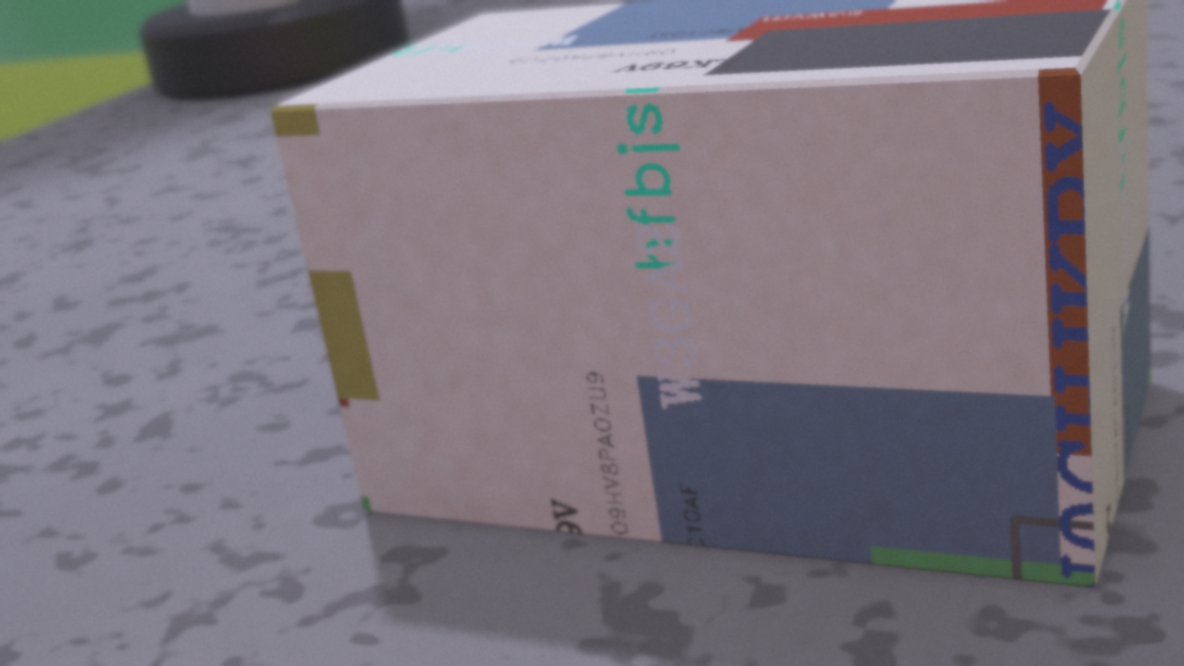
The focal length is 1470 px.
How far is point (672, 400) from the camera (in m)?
0.227
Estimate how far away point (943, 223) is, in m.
0.197
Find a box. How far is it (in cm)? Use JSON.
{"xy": [745, 275], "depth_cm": 21.3}
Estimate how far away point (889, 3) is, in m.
0.241
